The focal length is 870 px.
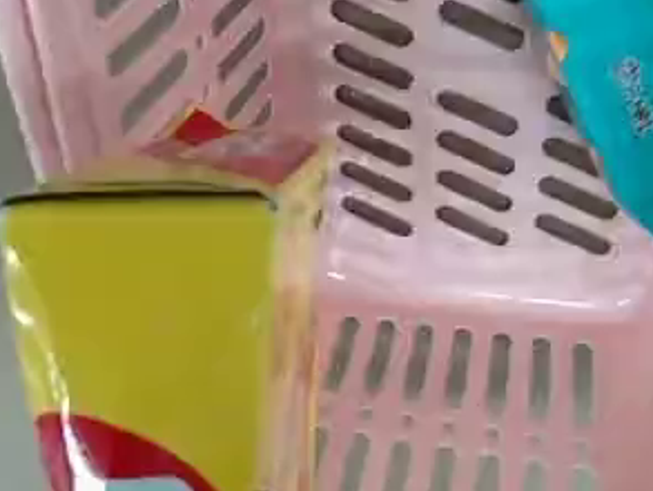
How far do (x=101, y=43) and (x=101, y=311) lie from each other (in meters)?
0.13

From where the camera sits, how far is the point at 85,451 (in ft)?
0.35

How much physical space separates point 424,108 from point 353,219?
6.6 cm

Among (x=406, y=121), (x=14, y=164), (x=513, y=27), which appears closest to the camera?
(x=513, y=27)

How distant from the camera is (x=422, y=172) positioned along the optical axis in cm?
36.9

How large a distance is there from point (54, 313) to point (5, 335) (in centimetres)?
42.5

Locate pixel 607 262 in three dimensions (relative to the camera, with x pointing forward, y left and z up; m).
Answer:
(0.375, -0.117, -0.007)

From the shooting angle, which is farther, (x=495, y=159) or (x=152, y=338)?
(x=495, y=159)

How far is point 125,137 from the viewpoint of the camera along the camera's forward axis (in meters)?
0.24

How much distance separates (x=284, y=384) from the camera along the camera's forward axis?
0.425ft

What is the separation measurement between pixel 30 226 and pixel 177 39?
6.52 inches

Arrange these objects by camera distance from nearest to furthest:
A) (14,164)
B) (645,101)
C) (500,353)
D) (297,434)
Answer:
(297,434), (645,101), (500,353), (14,164)

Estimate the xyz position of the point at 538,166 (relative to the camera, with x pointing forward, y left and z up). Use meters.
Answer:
(0.355, -0.084, 0.032)

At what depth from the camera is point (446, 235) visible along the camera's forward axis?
0.39m

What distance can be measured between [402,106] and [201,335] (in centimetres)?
26.0

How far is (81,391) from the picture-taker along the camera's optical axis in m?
0.10

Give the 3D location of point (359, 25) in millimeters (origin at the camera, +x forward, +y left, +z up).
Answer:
(336, -12, 85)

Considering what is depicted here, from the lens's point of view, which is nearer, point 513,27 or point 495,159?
point 513,27

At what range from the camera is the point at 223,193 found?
0.346ft

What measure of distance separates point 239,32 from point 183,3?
44 mm

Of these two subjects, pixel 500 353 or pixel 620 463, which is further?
pixel 500 353

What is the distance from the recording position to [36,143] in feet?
0.69

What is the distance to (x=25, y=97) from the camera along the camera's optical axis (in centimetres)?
20.2
